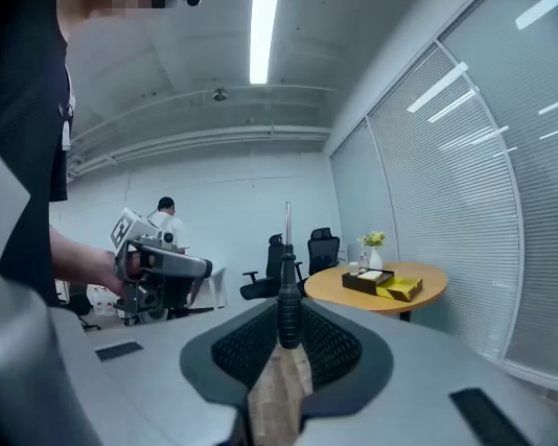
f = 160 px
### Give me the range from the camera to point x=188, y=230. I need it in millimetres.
2422 mm

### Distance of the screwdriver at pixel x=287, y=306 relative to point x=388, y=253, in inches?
72 in

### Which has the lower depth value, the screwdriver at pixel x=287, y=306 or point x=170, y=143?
the screwdriver at pixel x=287, y=306

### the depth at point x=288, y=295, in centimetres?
11 cm

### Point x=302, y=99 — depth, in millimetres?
2419 mm

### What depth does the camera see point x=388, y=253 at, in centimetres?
147 cm

